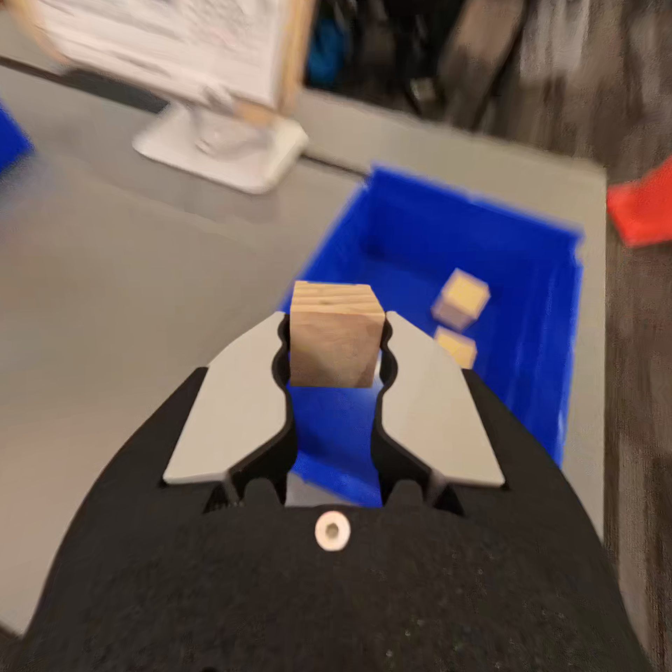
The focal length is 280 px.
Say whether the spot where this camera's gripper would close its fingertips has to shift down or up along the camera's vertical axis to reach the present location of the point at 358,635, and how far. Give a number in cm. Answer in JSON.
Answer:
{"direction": "down", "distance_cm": 5.1}

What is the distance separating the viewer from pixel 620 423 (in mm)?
996

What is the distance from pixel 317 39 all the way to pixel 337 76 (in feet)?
0.70

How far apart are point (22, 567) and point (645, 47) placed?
4009mm

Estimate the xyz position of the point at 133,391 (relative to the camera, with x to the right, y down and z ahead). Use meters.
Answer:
(-0.206, 0.056, 0.287)

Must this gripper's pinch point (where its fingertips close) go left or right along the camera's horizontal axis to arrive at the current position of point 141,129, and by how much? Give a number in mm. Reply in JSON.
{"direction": "left", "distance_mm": 311}

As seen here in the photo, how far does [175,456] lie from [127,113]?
64.3cm

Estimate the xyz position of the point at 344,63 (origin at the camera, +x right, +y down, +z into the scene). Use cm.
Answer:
(5.6, -171.7, 177.8)

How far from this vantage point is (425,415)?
0.249 feet

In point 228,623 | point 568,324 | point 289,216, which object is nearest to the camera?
point 228,623

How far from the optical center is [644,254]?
1.31 metres

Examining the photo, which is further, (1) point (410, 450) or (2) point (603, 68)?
(2) point (603, 68)

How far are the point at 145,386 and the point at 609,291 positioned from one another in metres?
1.68

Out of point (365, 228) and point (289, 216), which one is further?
point (289, 216)

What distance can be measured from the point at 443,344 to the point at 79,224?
0.48m

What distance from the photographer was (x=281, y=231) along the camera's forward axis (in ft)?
1.25

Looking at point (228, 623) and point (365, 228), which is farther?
point (365, 228)

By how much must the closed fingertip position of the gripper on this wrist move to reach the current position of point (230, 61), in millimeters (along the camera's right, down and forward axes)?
(-100, -251, 124)

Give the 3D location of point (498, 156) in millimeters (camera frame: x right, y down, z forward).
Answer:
(266, -294, 461)

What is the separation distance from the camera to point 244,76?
0.885 feet

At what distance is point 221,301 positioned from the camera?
13.12 inches

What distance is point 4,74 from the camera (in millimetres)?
496

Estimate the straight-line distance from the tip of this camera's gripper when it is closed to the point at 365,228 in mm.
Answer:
226

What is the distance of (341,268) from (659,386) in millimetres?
1439

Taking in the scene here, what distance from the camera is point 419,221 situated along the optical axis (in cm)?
31.5

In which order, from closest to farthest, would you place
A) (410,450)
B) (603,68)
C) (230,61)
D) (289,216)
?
(410,450) < (230,61) < (289,216) < (603,68)

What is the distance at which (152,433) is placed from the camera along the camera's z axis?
70 mm
